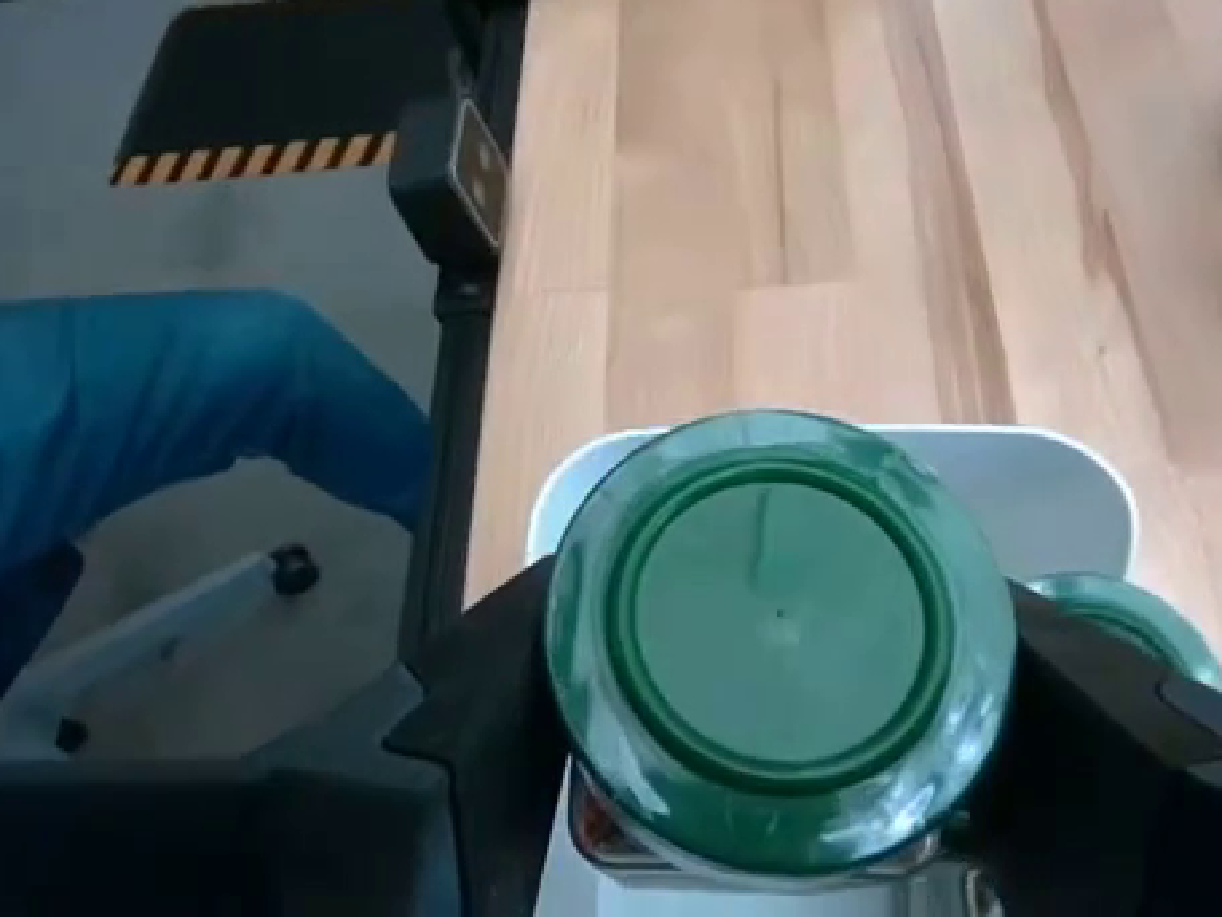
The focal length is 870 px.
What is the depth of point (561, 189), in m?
0.357
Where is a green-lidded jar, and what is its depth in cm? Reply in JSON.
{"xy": [781, 620], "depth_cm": 7.7}
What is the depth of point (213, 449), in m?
0.707
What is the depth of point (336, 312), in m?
1.345
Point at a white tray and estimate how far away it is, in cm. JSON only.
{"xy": [1049, 500], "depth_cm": 20.9}
